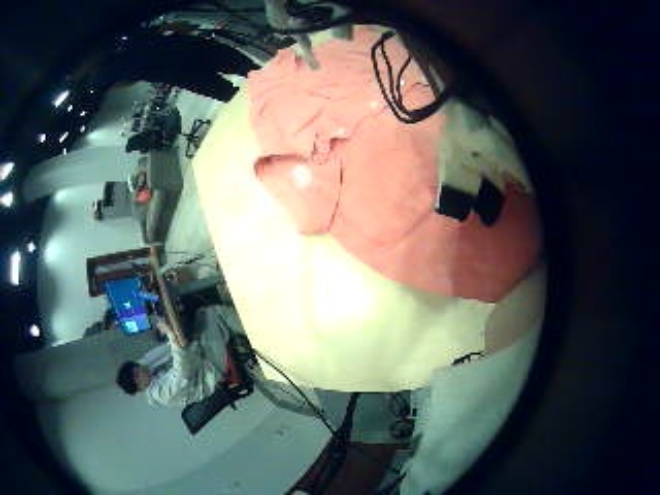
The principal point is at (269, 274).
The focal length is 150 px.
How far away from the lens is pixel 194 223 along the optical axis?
2.183m

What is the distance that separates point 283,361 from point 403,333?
0.270 meters

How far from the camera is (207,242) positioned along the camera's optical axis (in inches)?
78.67

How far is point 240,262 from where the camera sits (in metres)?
0.371

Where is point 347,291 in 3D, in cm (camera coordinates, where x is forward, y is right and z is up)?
(21.7, 11.7, -2.6)

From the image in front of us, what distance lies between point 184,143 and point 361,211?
11.599 ft

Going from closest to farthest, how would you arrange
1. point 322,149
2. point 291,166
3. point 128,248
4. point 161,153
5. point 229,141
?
point 322,149 → point 291,166 → point 229,141 → point 161,153 → point 128,248

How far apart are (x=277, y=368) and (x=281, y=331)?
4.94 inches

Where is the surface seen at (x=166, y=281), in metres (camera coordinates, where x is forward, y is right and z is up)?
(0.951, -0.724, -0.049)

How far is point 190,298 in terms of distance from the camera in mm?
1818

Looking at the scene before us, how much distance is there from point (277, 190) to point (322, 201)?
3.23 inches

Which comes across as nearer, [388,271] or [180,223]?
[388,271]

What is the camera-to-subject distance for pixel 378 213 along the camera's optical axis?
160 mm

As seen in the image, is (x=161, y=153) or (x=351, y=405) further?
(x=161, y=153)

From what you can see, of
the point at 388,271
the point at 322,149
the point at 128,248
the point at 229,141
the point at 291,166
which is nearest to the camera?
the point at 388,271

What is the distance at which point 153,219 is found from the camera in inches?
104.50

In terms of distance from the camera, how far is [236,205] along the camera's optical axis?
1.111 ft

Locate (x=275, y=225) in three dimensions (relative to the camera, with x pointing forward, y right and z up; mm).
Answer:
(279, 10, 91)

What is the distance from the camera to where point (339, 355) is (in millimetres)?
244

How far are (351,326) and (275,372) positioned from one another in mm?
264

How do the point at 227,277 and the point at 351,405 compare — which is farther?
the point at 227,277

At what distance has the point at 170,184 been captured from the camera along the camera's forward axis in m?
2.127

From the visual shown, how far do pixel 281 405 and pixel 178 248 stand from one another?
3.317 metres
